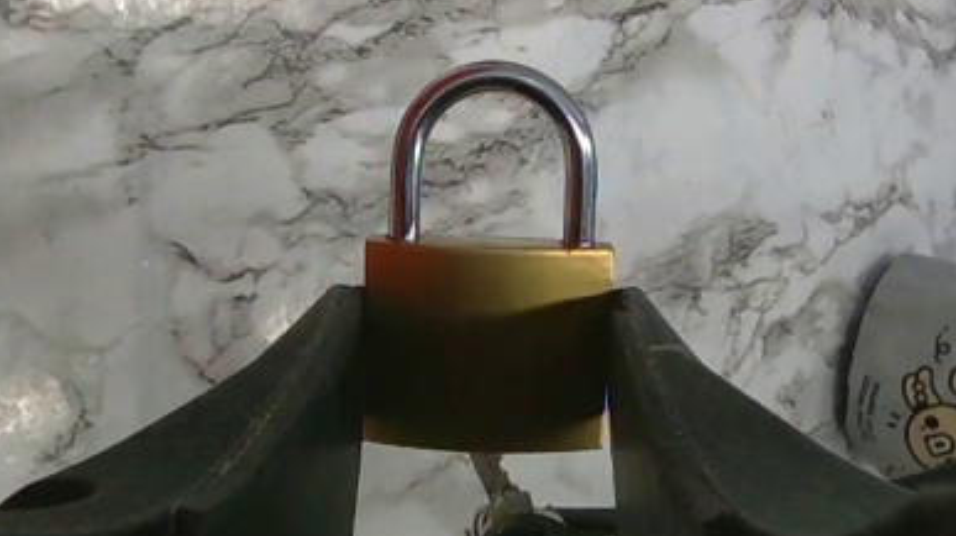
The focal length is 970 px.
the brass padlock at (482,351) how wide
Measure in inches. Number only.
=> 1.4
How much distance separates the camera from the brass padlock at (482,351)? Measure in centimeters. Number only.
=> 13.9
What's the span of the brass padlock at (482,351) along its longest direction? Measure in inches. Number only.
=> 2.2
